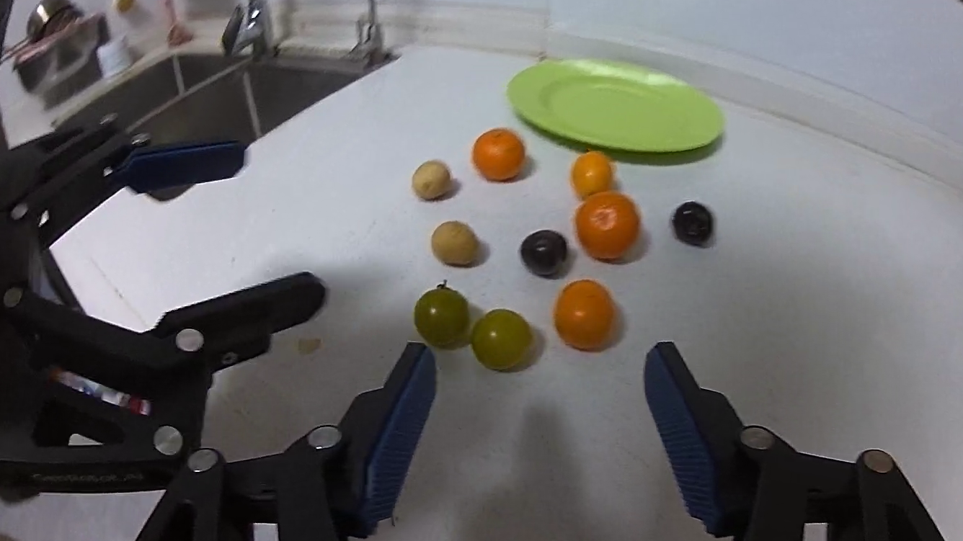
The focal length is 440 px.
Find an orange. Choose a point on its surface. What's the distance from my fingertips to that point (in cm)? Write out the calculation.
Where the fingertips would meet: pixel (543, 351), depth ≈ 12.9 cm
Orange: pixel (584, 315), depth ≈ 20.7 cm
Forward = object depth − fingertip depth = 20.7 − 12.9 = 7.8 cm
Right of the fingertips ≈ 2.0 cm
Down from the fingertips ≈ 0.4 cm
Distance = √(forward² + right² + down²) = √(7.8² + 2.0² + 0.4²) = 8.1 cm
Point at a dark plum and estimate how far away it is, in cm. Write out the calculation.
Position in the image: (543, 253)
Edges: (520, 254), (570, 254)
Apparent size = 570 − 520 = 50 px
Real size ≈ 2.8 cm
Distance from the camera = focal length × real size ÷ apparent size = 440 × 2.8 ÷ 50 = 24.6 cm
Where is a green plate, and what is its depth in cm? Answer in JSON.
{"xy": [670, 127], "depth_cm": 40.9}
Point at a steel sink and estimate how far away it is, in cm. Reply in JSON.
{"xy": [194, 96], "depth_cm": 53.0}
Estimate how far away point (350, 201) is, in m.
0.298
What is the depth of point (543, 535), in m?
0.145
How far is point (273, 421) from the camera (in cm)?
16.9
